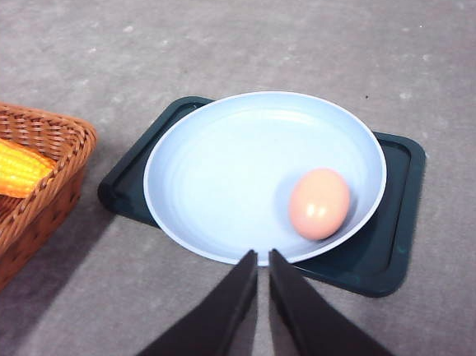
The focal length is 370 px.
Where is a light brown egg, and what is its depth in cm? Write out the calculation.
Pixel: (319, 204)
Opposite edges: (302, 237), (335, 171)
Size in pixels = sqrt((335 - 302)^2 + (237 - 171)^2) = 74 px
True size: about 5.6 cm
Depth = focal length * true size / size in pixels = 370 * 5.6 / 74 = 28.0 cm
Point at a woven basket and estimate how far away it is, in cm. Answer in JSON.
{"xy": [40, 136], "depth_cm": 33.2}
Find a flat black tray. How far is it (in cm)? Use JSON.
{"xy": [394, 246], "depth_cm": 27.5}
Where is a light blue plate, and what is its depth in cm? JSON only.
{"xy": [230, 164], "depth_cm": 34.4}
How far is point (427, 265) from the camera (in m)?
0.272
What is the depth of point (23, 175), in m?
0.300
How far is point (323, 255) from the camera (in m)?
0.277
